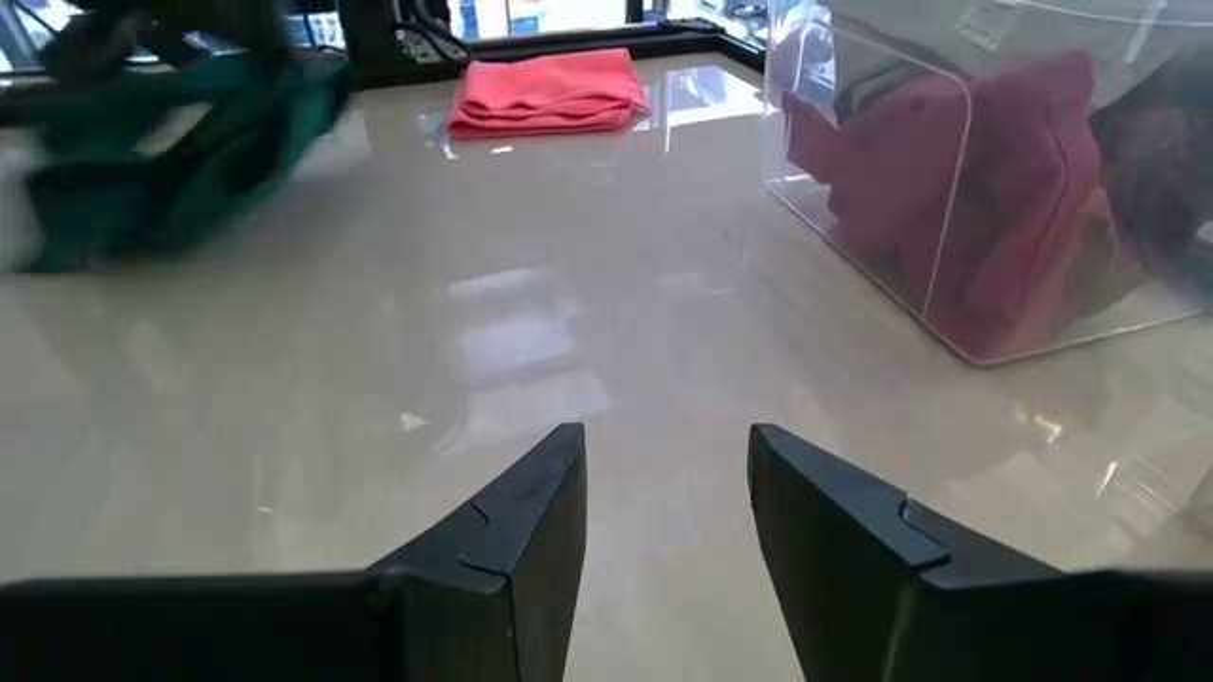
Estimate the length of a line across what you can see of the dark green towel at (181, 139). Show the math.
Real size ≈ 9.1 cm
Edge pixels: (169, 72), (201, 241)
Size in pixels = √((201 − 169)² + (241 − 72)²) = 172 px
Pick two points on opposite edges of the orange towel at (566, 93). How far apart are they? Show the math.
Real size ≈ 16.1 cm
Edge pixels: (454, 105), (639, 86)
Size in pixels = √((639 − 454)² + (105 − 86)²) = 186 px
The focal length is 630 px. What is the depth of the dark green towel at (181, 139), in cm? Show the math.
Depth = focal length × real size ÷ size in pixels = 630 × 9.1 ÷ 172 = 33.3 cm
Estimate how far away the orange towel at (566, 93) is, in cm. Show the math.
Depth = focal length × real size ÷ size in pixels = 630 × 16.1 ÷ 186 = 54.5 cm
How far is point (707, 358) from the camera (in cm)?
28.6
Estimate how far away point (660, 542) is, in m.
0.211
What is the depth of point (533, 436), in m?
0.248
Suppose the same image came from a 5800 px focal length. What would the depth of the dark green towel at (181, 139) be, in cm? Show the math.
Depth = focal length × real size ÷ size in pixels = 5800 × 9.1 ÷ 172 = 306.9 cm
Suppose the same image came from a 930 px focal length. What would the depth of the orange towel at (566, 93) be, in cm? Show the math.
Depth = focal length × real size ÷ size in pixels = 930 × 16.1 ÷ 186 = 80.5 cm
